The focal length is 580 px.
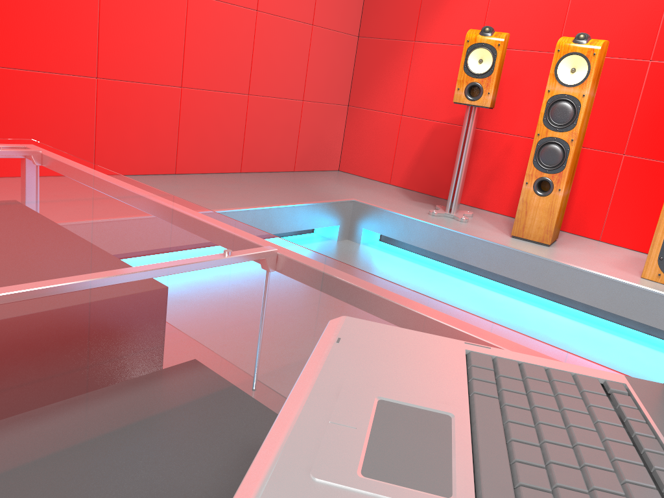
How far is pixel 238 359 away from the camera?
16.6 inches

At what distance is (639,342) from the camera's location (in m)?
2.55

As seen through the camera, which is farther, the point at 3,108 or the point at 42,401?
the point at 3,108

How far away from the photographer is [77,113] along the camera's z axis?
2867 mm

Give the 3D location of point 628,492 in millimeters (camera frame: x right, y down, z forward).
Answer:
(157, 129, 305)

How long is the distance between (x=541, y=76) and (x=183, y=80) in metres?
2.09

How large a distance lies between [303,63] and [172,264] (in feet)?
11.7

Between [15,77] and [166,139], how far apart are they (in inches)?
33.4

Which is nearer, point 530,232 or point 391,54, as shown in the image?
point 530,232

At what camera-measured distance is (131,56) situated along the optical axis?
9.80 feet

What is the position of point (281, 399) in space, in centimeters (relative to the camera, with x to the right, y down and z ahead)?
(-3, 10, 38)

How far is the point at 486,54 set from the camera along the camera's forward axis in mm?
3076

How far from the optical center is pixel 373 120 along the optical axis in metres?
4.24

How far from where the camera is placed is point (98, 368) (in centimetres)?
38

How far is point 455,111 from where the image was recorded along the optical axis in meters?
3.81

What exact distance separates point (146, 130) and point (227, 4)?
0.88 m

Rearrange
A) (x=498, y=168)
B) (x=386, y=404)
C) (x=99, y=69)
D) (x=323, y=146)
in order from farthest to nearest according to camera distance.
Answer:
(x=323, y=146), (x=498, y=168), (x=99, y=69), (x=386, y=404)

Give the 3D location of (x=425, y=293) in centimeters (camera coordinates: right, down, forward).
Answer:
(45, 21, 276)

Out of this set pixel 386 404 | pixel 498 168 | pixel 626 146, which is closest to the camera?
pixel 386 404

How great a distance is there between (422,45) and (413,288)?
193 centimetres

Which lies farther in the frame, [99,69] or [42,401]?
[99,69]

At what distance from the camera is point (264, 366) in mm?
417

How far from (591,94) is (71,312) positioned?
292cm
